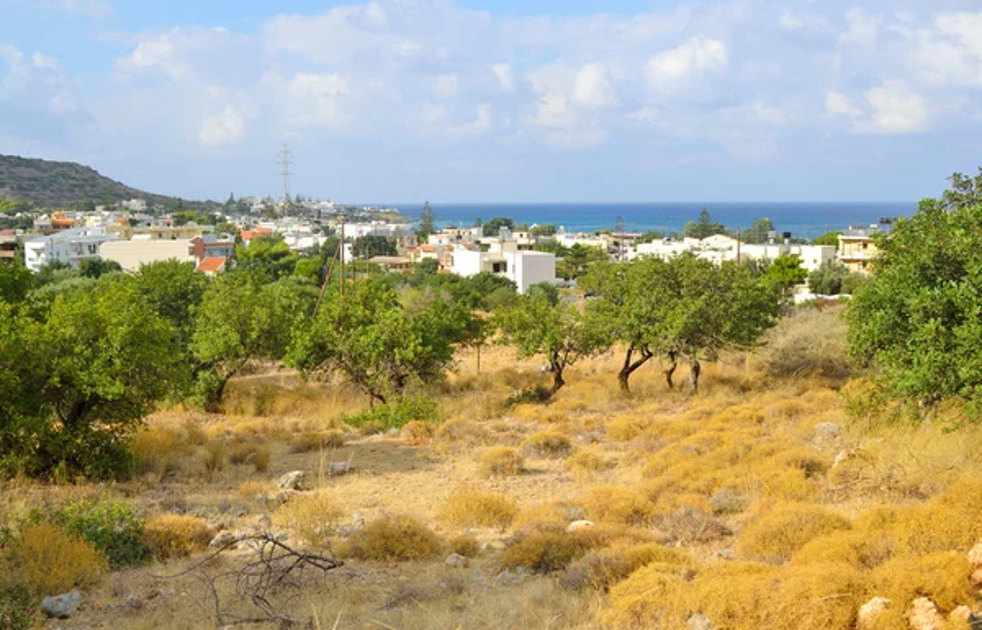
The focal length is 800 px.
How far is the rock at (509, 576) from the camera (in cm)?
868.0
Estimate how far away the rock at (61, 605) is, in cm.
768.8
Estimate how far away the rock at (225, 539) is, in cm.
1002.3
